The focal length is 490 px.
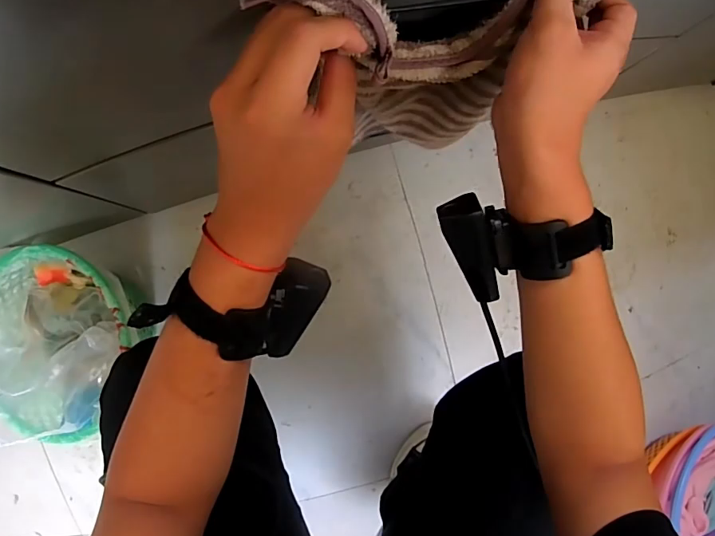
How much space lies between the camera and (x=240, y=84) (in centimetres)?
21.0

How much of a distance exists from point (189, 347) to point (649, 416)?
3.143ft

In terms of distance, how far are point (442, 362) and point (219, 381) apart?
60.1 centimetres

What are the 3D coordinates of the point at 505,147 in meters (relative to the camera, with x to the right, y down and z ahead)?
(0.090, -0.072, 0.280)

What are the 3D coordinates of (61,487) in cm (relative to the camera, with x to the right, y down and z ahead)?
(-58.3, 44.2, 77.4)

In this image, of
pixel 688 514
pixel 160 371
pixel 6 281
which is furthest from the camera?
pixel 688 514

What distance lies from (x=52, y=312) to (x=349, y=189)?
0.52 m

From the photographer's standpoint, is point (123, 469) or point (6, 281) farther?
point (6, 281)

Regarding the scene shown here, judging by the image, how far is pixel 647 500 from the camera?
26.2 cm

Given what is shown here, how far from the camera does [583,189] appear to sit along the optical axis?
271 millimetres

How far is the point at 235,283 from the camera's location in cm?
27.4

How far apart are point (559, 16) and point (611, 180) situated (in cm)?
73.6

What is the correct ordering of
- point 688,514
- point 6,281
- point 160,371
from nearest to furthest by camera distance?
point 160,371
point 6,281
point 688,514

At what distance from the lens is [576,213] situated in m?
0.27

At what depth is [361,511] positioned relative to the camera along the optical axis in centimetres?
82.2

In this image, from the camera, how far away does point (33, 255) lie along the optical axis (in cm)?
53.3

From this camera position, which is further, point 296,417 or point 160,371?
point 296,417

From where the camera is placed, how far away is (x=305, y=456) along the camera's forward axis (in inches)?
32.08

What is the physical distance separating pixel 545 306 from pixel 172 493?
0.28m

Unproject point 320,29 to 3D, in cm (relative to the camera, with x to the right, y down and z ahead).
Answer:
(-1.5, -10.5, 19.8)

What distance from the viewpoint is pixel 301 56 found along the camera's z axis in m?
0.20

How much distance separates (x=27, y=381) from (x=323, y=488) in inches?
21.41
